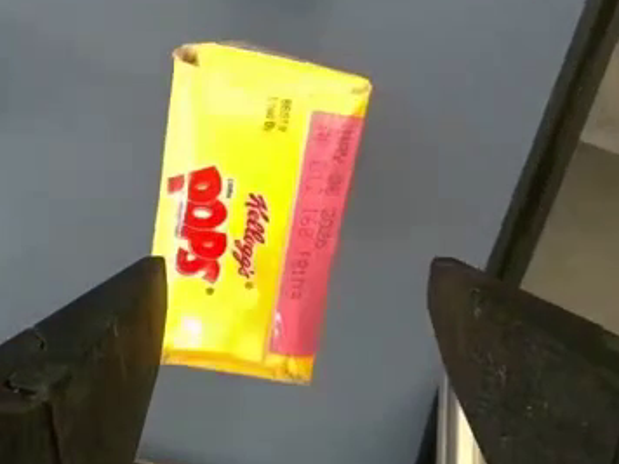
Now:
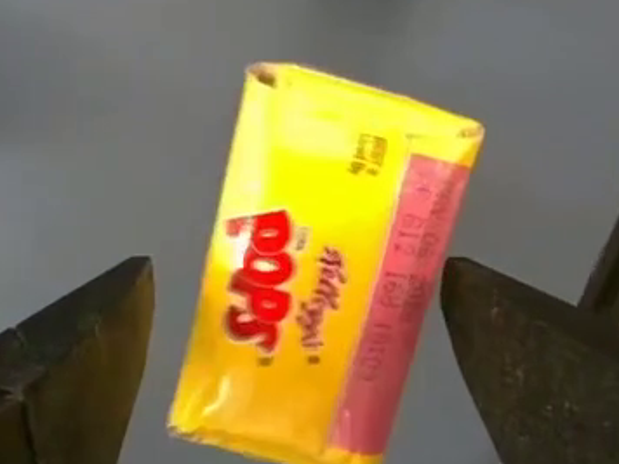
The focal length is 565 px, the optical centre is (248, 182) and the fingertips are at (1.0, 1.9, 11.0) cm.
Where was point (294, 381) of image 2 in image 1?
[235, 304]
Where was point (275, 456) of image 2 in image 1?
[226, 367]
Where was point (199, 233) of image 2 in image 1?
[150, 197]
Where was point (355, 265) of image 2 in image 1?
[275, 205]
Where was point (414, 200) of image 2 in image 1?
[318, 149]
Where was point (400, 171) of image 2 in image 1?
[304, 125]
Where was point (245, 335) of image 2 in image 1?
[192, 270]
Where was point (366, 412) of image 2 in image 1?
[296, 323]
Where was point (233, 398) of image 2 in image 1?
[188, 323]
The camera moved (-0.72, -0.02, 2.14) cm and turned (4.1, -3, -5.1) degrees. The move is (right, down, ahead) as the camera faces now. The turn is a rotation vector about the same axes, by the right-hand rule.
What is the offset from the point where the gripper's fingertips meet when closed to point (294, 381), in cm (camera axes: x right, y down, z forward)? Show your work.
In image 1: (235, 304)
Lens distortion: small
Corrected for the turn = (235, 304) rotated by (-4.1, 3, 5.1) degrees = (252, 347)
Shift in x = 252 - 294 = -42 px
Pixels from centre = 252 - 248 = 4 px
Depth = (focal length * move right - pixels from centre * move ahead) / shift = (565 * (-0.72) - 4 * 2.14) / (-42) = (-406.8 - 8.56) / (-42) = -415.36 / (-42) = 9.9 cm
Right of the camera = (x - centre x) * depth / focal length = (294 - 248) * 9.9 / 565 = 0.8 cm
Down from the camera = (y - centre y) * depth / focal length = (381 - 182) * 9.9 / 565 = 3.5 cm
Offset = (right, down, depth) - fingertips = (0.8, 3.5, 9.9) - (1.0, 1.9, 11.0) = (-0.2, 1.6, -1.1) cm
Would the fingertips close on that exact spot? maybe
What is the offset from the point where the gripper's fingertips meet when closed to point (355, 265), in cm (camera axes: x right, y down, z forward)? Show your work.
In image 1: (275, 205)
Lens distortion: small
Corrected for the turn = (275, 205) rotated by (-4.1, 3, 5.1) degrees = (301, 249)
Shift in x = 301 - 355 = -54 px
Pixels from centre = 301 - 248 = 53 px
Depth = (focal length * move right - pixels from centre * move ahead) / shift = (565 * (-0.72) - 53 * 2.14) / (-54) = (-406.8 - 113.42) / (-54) = -520.22 / (-54) = 9.6 cm
Right of the camera = (x - centre x) * depth / focal length = (355 - 248) * 9.6 / 565 = 1.8 cm
Down from the camera = (y - centre y) * depth / focal length = (265 - 182) * 9.6 / 565 = 1.4 cm
Offset = (right, down, depth) - fingertips = (1.8, 1.4, 9.6) - (1.0, 1.9, 11.0) = (0.8, -0.5, -1.4) cm
Would the fingertips close on that exact spot? yes
